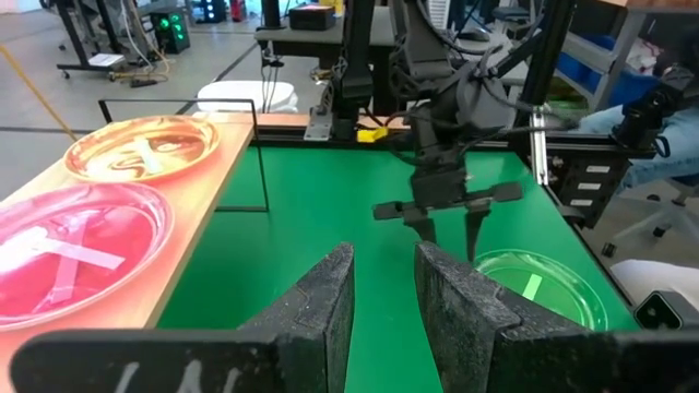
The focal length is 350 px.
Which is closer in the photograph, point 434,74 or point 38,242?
point 38,242

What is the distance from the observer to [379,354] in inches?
14.60

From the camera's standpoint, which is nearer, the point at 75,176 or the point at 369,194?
the point at 75,176

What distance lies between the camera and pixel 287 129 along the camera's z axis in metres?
0.771

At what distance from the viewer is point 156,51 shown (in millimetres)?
3689

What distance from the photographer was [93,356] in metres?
0.035

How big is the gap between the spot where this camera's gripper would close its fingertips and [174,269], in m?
0.222

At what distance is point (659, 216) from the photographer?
5.260 ft

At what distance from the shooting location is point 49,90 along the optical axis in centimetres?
315.2

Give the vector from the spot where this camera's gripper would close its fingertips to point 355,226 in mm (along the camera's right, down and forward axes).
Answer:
(-5, 21, 431)

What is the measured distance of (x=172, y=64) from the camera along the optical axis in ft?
12.366

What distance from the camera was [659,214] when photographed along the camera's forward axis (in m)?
1.632

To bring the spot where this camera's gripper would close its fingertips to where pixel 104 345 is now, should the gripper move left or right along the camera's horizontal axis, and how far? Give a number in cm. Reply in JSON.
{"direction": "left", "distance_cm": 3.4}

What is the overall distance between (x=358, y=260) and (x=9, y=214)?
14.38 inches

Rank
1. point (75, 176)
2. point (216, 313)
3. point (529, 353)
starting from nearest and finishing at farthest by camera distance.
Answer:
point (529, 353)
point (75, 176)
point (216, 313)

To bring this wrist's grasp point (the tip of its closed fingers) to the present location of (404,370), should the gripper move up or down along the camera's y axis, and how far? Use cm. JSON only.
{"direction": "down", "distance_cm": 15.4}

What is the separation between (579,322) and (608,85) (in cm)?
222.4

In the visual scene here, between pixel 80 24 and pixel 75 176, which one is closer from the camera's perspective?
pixel 75 176

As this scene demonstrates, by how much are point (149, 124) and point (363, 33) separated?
14.77 inches

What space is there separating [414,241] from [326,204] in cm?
16.0

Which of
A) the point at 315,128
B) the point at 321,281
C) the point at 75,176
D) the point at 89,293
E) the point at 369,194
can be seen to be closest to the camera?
the point at 321,281

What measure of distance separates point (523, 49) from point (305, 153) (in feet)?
1.475

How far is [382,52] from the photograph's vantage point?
0.946m

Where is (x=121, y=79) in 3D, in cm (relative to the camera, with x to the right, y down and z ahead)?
(-219.0, -114.9, 332.7)

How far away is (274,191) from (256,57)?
384.2 cm

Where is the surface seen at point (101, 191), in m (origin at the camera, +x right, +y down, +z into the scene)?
(-0.238, -0.008, 0.331)

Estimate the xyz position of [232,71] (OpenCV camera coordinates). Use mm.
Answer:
(-1215, -1300, 3562)
